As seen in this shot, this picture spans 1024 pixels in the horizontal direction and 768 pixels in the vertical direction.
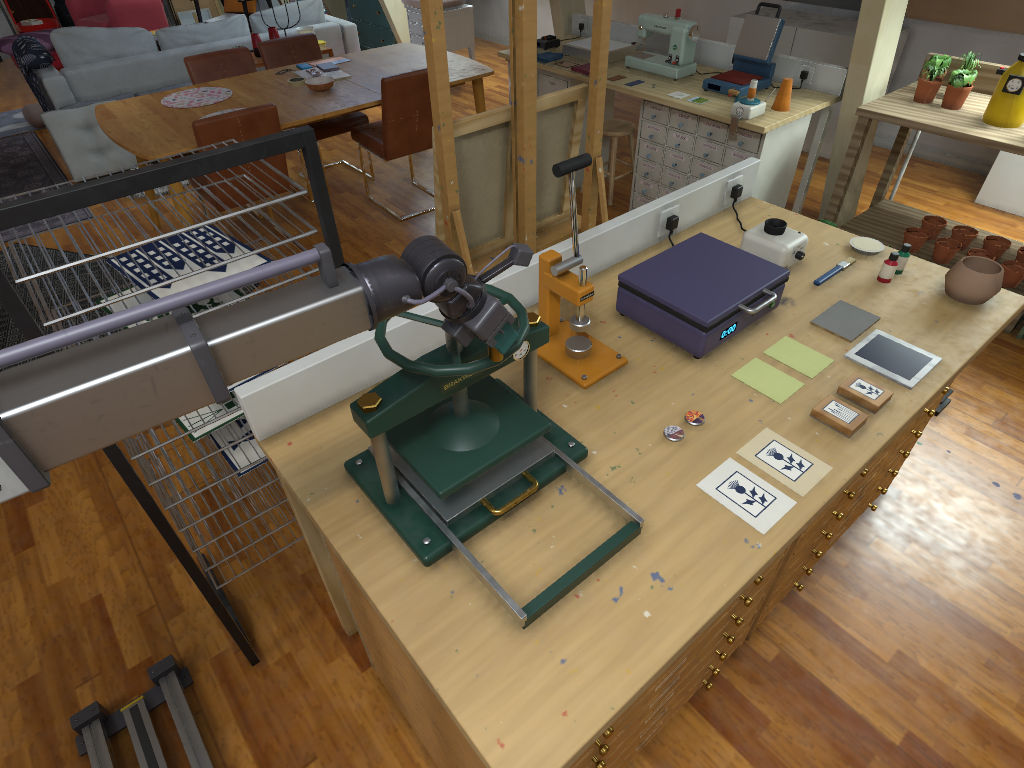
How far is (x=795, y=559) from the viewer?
1.61 metres

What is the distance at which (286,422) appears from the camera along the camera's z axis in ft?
4.32

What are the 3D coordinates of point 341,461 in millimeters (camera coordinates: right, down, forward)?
(-351, 160, 1252)

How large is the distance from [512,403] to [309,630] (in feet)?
3.85

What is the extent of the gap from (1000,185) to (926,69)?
4.111 feet

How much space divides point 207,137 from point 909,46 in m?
4.63

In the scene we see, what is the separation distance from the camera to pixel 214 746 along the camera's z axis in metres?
1.64

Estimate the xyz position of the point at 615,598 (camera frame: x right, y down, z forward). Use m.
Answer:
(0.172, 0.357, 1.011)

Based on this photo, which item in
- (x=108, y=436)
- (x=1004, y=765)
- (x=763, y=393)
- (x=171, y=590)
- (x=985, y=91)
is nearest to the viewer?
(x=108, y=436)

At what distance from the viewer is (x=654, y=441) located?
1274 millimetres

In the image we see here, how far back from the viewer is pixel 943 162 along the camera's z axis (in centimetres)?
441.3

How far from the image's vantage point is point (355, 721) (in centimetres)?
167.9

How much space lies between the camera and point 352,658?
71.28 inches

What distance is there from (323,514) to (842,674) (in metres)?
1.55

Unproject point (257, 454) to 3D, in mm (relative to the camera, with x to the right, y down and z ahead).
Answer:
(-622, 172, 1485)

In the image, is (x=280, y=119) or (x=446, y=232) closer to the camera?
(x=446, y=232)

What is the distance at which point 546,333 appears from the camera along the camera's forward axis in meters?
1.14

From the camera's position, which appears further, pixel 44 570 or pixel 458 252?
pixel 44 570

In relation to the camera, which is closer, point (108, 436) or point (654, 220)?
point (108, 436)

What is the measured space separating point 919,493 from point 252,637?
7.678 ft

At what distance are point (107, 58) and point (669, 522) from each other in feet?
18.32

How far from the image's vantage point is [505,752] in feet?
2.76

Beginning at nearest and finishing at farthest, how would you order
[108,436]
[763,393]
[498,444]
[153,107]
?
[108,436]
[498,444]
[763,393]
[153,107]
